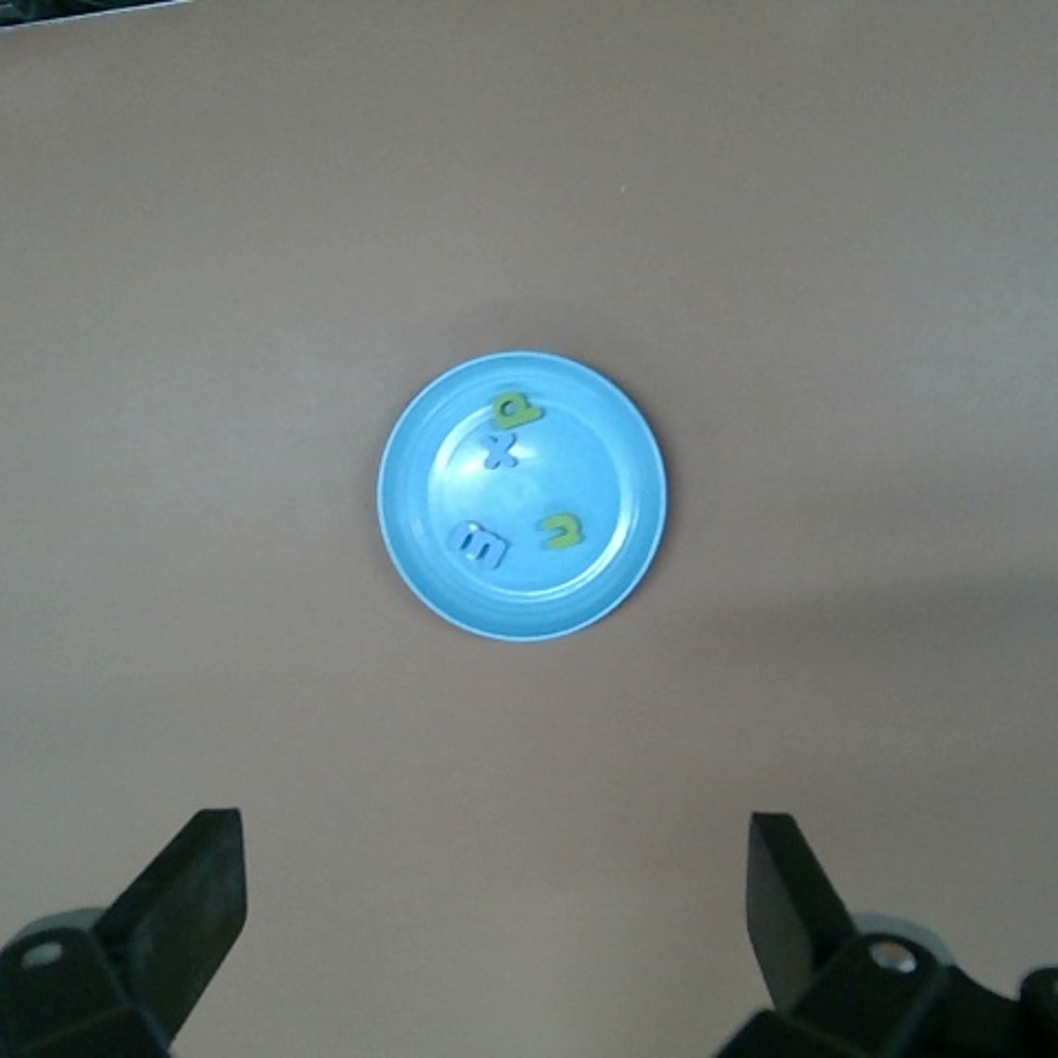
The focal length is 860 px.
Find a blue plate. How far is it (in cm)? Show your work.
Pixel: (521, 494)
Endpoints: (521, 353), (521, 640)
Size in pixels = 640 − 353 = 287 px
True size ≈ 19.9 cm
Depth = focal length × true size / size in pixels = 860 × 19.9 / 287 = 59.6 cm
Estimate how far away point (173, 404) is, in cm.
62.9
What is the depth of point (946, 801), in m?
0.61
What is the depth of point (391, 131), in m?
0.60
